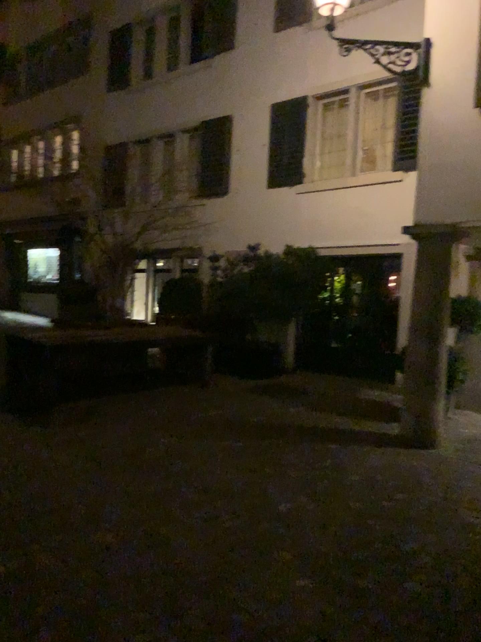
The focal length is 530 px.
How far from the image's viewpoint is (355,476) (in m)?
4.36

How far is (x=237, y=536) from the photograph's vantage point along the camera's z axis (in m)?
3.22

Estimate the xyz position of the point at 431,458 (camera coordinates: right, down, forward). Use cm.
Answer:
(180, 136, 498)

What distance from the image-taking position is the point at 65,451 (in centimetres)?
442

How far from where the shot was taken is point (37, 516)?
321 centimetres

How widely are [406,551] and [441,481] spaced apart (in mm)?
1400

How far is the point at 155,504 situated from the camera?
11.7ft

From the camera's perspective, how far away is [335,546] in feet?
10.4

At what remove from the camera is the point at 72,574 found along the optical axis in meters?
2.63

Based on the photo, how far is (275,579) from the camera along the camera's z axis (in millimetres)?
2779

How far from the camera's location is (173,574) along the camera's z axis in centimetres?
272

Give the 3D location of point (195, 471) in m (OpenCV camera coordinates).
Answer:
(-0.35, 1.26, 4.24)

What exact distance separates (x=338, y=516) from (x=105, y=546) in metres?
1.56

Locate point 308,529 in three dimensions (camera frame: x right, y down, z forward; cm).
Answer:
(44, 137, 338)
